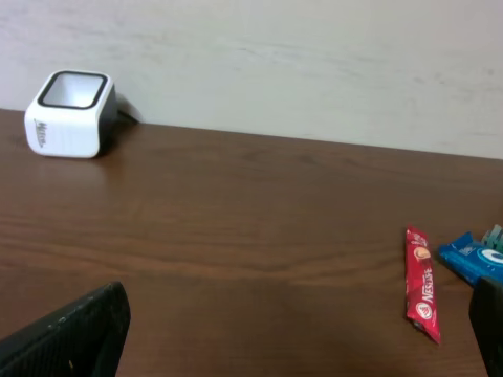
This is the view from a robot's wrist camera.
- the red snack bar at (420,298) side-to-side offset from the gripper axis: 118 millimetres to the right
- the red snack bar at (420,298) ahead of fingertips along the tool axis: 175 millimetres
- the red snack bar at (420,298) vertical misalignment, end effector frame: 157 millimetres down
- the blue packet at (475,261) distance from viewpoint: 352 millimetres
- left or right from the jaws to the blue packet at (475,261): Right
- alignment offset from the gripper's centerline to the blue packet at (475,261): 188 millimetres to the right, 145 millimetres down
